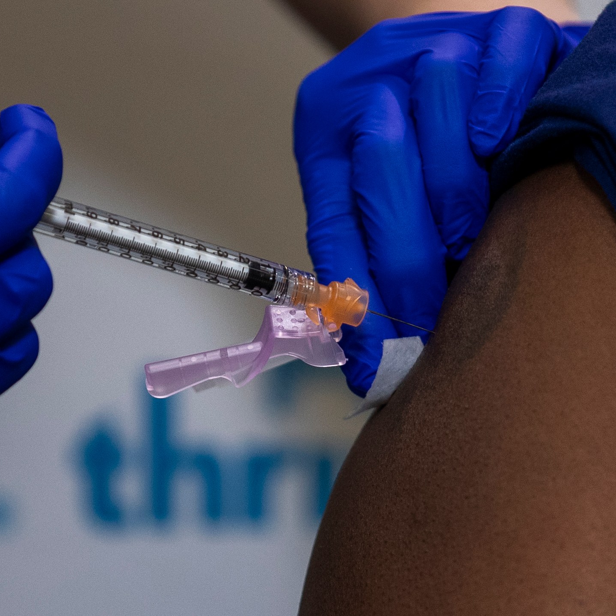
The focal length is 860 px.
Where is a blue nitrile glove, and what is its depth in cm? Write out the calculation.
Location: (412, 156)
Endpoints: (350, 387), (474, 13)
Span in the image = √((474 − 350)² + (387 − 13)²) = 394 px
Actual span ≈ 10.2 cm
Depth = focal length × actual span ÷ span in the image = 860 × 10.2 ÷ 394 = 22.3 cm
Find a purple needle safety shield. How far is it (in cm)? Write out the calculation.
Location: (251, 356)
Endpoints: (145, 384), (338, 332)
Span in the image = √((338 − 145)² + (384 − 332)²) = 200 px
Actual span ≈ 4.5 cm
Depth = focal length × actual span ÷ span in the image = 860 × 4.5 ÷ 200 = 19.4 cm
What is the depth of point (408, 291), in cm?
20.9
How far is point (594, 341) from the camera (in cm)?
16.1
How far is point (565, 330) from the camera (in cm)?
16.4
